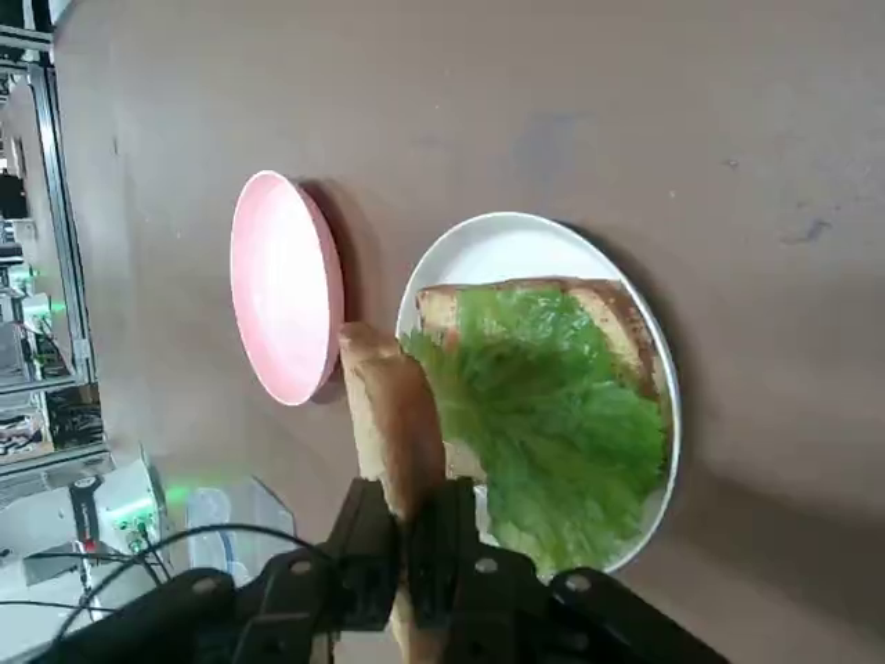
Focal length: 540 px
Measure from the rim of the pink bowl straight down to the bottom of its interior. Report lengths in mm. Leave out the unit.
22

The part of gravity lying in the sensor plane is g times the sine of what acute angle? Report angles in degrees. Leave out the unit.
51

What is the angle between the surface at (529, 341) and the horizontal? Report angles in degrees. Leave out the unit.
16

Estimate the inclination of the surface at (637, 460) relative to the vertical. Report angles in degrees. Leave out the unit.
61

